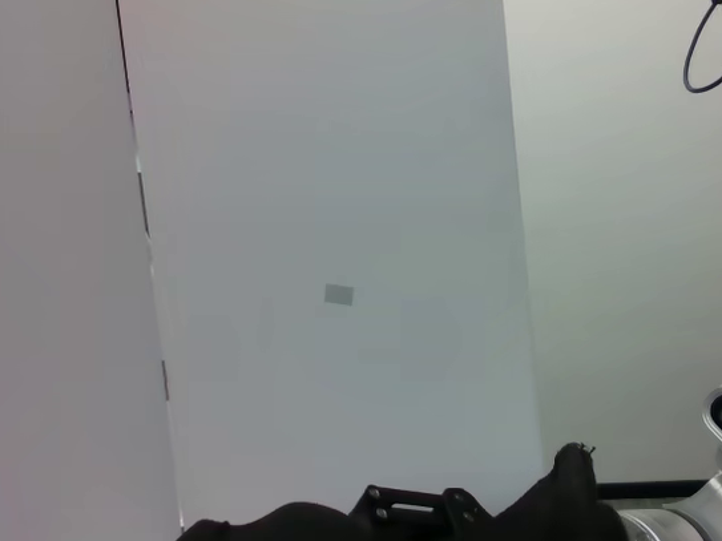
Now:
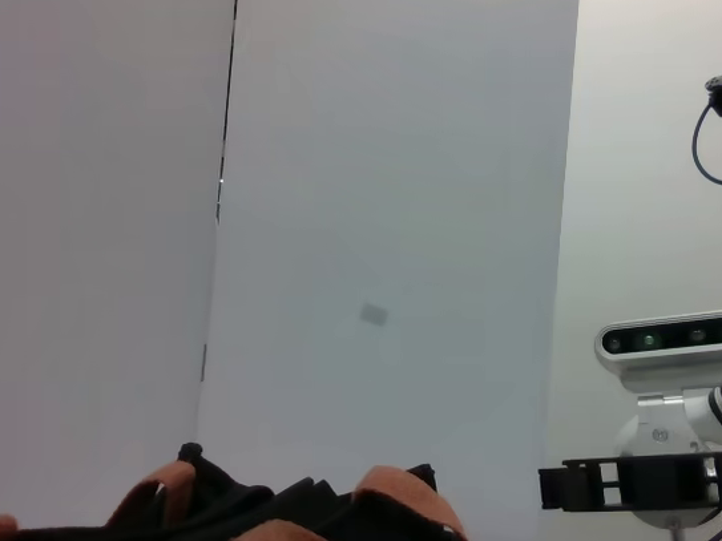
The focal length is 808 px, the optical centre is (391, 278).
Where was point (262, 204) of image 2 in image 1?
[192, 196]
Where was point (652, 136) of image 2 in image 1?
[564, 24]
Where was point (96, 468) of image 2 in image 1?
[79, 530]
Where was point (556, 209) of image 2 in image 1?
[510, 147]
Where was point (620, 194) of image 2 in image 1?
[542, 91]
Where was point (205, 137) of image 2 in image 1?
[113, 136]
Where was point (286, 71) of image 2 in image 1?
[187, 43]
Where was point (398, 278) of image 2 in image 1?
[357, 251]
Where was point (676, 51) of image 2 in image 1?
out of view
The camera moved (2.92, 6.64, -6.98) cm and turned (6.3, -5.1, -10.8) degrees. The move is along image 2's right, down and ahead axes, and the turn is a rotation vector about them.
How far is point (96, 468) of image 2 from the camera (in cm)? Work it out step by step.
Same point in image 1: (79, 530)
Lens distortion: small
Corrected for the turn = (79, 530) rotated by (-6.3, 5.1, 10.8) degrees = (99, 563)
Disparity in y = 563 - 468 = 95 px
Pixels from centre = 563 - 278 = 285 px
Depth = (focal length * move down - pixels from centre * move ahead) / disparity = (808 * 6.64 - 285 * (-6.98)) / 95 = (5365.12 - (-1989.3)) / 95 = 7354.42 / 95 = 77.4 cm
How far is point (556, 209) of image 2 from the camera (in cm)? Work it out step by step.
Same point in image 1: (510, 147)
Lens distortion: small
Corrected for the turn = (510, 147) rotated by (-6.3, 5.1, 10.8) degrees = (597, 266)
Disparity in y = 266 - 209 = 57 px
Pixels from centre = 266 - 278 = -12 px
Depth = (focal length * move down - pixels from centre * move ahead) / disparity = (808 * 6.64 - (-12) * (-6.98)) / 57 = (5365.12 - 83.76) / 57 = 5281.36 / 57 = 92.7 cm
